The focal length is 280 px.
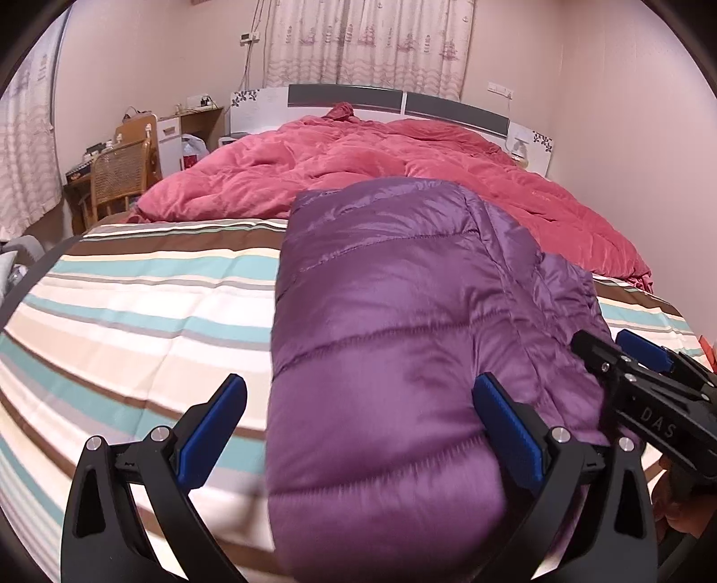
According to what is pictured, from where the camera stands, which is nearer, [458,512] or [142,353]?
[458,512]

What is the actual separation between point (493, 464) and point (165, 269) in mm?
375

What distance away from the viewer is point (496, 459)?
76 mm

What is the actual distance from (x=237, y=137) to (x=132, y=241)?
6.609ft

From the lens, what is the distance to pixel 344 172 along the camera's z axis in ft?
2.032

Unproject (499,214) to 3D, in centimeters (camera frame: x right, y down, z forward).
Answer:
(12.5, -7.6, 21.2)

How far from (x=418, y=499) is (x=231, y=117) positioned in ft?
8.608

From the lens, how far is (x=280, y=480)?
94 mm

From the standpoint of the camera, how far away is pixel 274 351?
5.40 inches

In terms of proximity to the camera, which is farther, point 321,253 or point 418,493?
point 321,253

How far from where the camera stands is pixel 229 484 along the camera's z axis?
0.132 metres

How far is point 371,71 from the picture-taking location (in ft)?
5.284

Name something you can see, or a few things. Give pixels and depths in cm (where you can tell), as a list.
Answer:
- headboard [350,96]: 172.7 cm
- wicker chair [120,175]
- striped bed sheet [134,314]: 22.8 cm
- crumpled red duvet [358,165]: 65.8 cm
- purple puffer jacket [395,314]: 12.3 cm

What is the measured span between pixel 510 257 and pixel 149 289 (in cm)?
36.8

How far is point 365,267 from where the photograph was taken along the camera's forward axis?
0.147m

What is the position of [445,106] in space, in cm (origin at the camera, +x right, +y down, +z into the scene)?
(70.9, -156.4, 173.6)

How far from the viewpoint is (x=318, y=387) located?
4.26 inches
